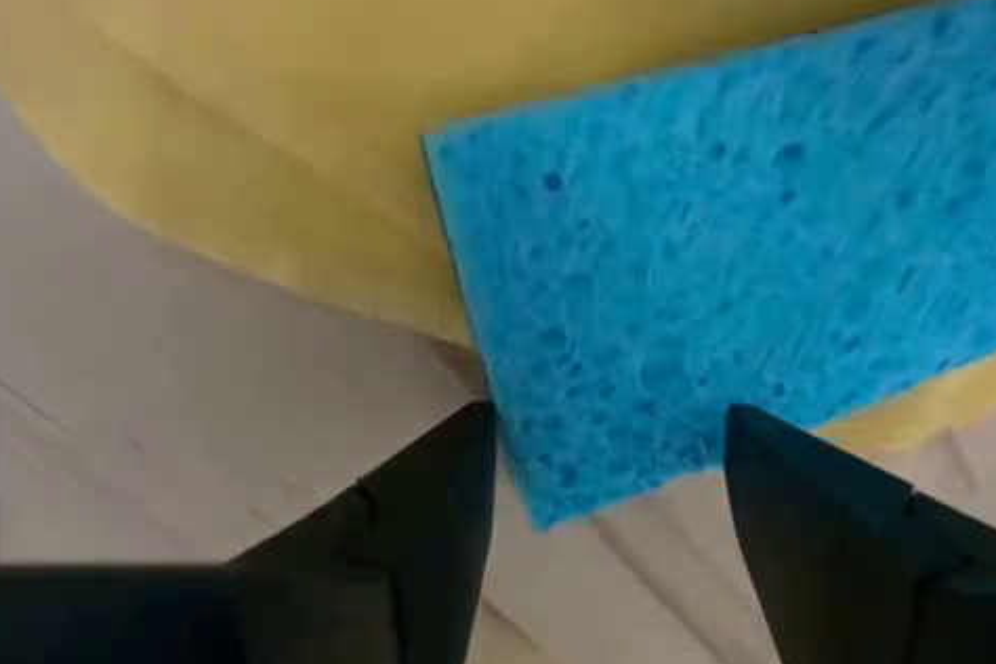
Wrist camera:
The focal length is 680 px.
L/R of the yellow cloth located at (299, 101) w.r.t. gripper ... left
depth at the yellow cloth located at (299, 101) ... 9.5 centimeters
